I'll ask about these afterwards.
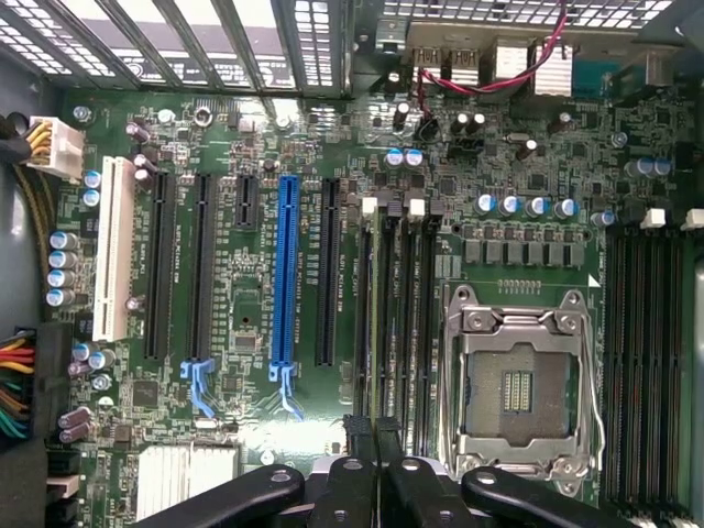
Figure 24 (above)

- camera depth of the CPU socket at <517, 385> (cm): 21.2
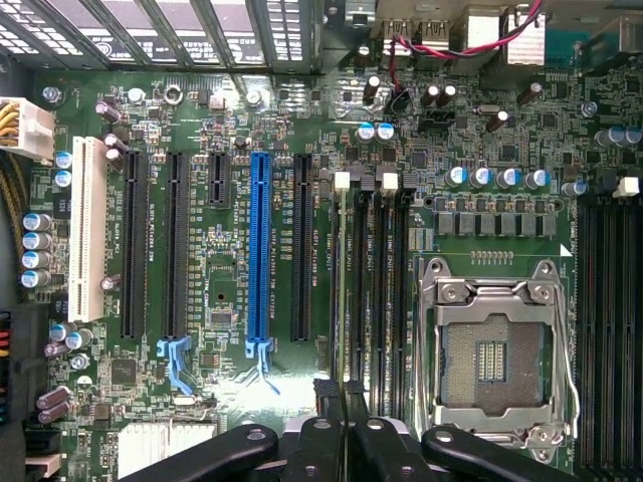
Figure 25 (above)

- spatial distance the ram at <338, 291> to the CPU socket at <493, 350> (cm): 8.4
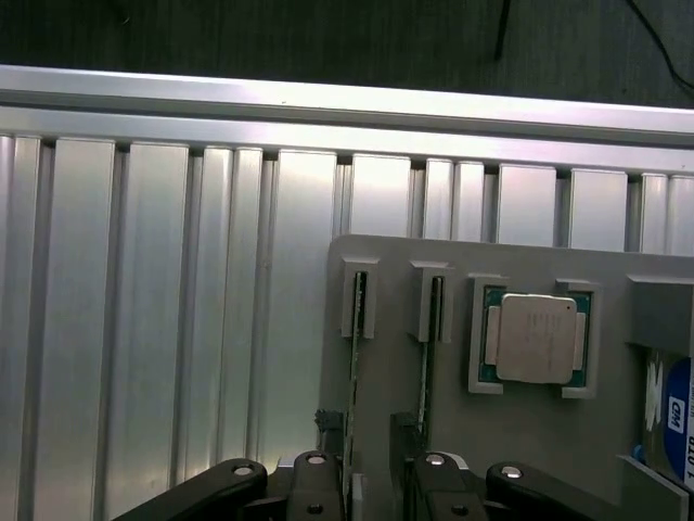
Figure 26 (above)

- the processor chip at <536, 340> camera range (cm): 20.8
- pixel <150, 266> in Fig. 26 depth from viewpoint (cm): 22.6
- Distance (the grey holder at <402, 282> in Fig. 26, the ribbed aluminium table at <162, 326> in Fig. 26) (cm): 12.9
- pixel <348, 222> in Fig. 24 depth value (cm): 21.4
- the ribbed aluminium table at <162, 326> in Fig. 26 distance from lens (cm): 22.5
